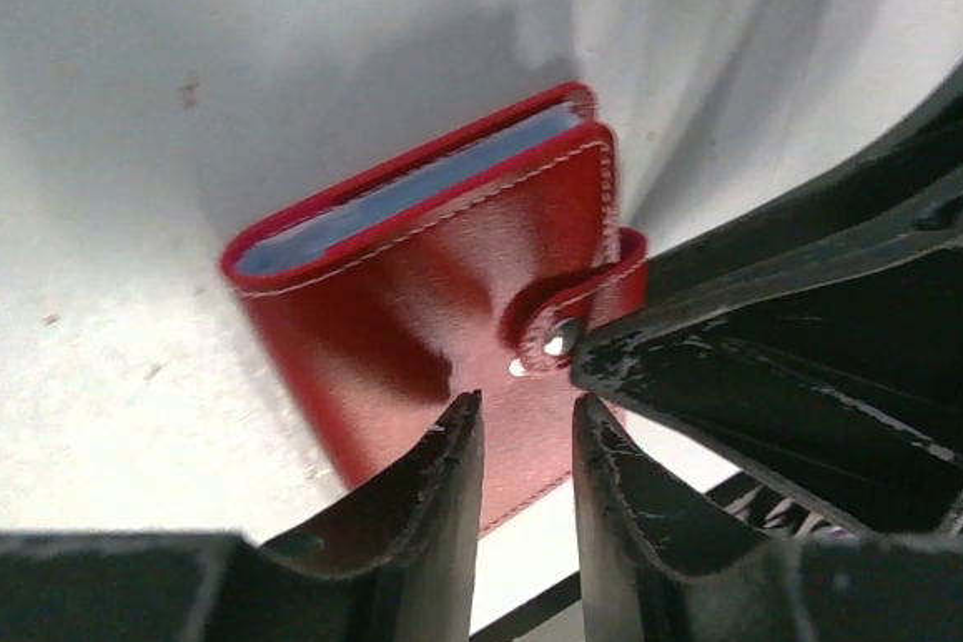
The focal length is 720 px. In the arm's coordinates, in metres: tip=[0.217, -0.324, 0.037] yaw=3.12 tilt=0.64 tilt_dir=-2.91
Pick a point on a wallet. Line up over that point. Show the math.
Wallet: at (423, 283)
Where the gripper would land: (481, 360)
Gap right in the picture ≈ -0.011 m
Gap up in the picture ≈ 0.026 m
Picture right, in the arm's axes = (cos(yaw), sin(yaw)) = (cos(3.12), sin(3.12)) = (-1.000, 0.022)
Picture up, in the arm's axes = (-sin(yaw), cos(yaw)) = (-0.022, -1.000)
Move = gap right × picture right + gap up × picture up = -0.011 × (-1.000, 0.022) + 0.026 × (-0.022, -1.000) = (0.010, -0.026) m
Target = tip + move = (0.217, -0.324) + (0.010, -0.026) = (0.227, -0.350) m
Distance to move = √(0.010² + (-0.026)²) = 0.028 m
Lined up before the move (within 0.02 m)? 0.028 ≥ 0.02, so no
